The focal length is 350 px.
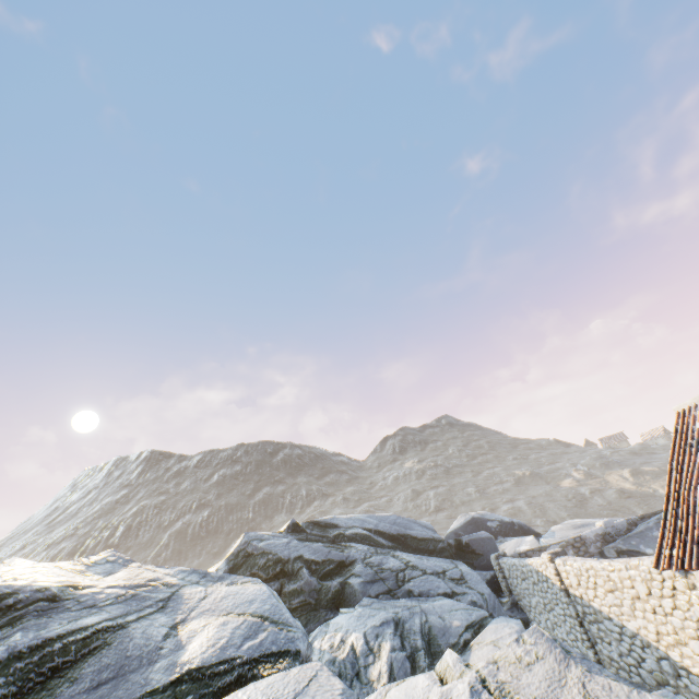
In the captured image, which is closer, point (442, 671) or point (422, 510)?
point (442, 671)

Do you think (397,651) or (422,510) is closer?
(397,651)

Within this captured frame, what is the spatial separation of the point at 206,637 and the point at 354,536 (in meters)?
12.1

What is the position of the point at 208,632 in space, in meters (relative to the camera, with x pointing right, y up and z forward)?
(-3.24, -6.49, 8.00)

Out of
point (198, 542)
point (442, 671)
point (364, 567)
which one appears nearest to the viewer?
point (442, 671)

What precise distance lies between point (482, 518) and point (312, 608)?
18.0 m

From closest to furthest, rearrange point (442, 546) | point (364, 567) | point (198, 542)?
point (364, 567)
point (442, 546)
point (198, 542)

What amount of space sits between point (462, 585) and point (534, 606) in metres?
3.32

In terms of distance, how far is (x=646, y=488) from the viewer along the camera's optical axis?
54.4 m

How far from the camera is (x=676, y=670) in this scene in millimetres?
8242

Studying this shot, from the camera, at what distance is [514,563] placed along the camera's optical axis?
15.9m

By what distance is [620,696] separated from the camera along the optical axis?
2.94m

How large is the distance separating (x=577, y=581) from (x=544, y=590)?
3.05 metres

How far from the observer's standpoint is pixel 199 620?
857cm

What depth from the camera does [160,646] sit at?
24.6 feet

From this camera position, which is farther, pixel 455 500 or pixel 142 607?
pixel 455 500

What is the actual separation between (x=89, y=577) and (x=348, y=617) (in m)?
8.08

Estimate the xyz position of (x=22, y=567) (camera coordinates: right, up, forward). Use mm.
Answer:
(-9549, -6361, 10203)

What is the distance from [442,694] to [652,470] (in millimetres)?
78956

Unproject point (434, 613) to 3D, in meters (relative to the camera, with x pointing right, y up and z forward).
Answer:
(2.63, -8.19, 10.85)

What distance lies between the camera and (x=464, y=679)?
146 inches

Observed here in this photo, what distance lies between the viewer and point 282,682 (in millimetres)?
5820

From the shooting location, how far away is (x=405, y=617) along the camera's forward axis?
1053 centimetres
